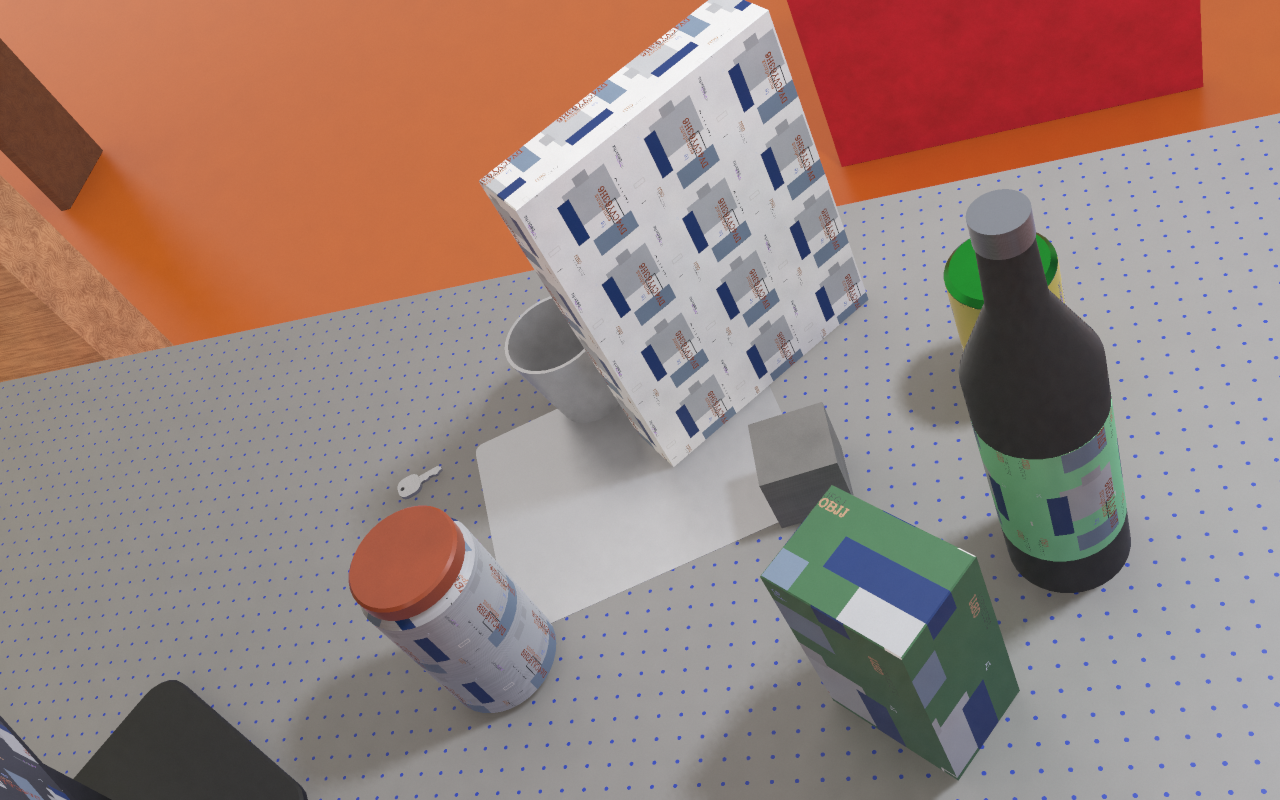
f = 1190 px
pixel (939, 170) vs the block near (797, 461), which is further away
Pixel (939, 170)
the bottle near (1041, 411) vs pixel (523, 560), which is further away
Pixel (523, 560)
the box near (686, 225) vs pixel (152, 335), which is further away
Pixel (152, 335)
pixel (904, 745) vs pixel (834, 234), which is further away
Pixel (834, 234)
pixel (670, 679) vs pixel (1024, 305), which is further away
Pixel (670, 679)
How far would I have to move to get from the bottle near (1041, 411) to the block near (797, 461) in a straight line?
Roughly 0.233 m
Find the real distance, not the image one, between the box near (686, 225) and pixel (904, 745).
Roughly 0.366 m
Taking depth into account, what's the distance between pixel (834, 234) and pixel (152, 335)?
Roughly 1.653 m
